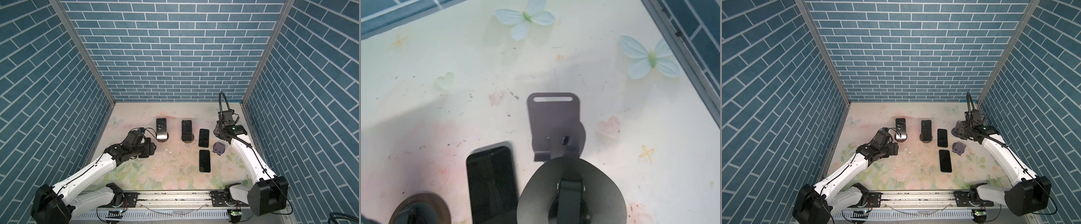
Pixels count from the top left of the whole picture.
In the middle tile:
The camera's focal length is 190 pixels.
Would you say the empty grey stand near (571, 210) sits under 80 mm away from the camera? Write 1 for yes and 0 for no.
0

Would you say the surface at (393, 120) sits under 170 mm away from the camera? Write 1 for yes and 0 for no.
0

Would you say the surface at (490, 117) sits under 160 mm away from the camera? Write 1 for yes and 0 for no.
0

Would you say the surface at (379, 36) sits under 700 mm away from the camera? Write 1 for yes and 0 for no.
1

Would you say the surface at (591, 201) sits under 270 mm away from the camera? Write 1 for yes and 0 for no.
1

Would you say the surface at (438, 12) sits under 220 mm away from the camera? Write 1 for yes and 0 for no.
0

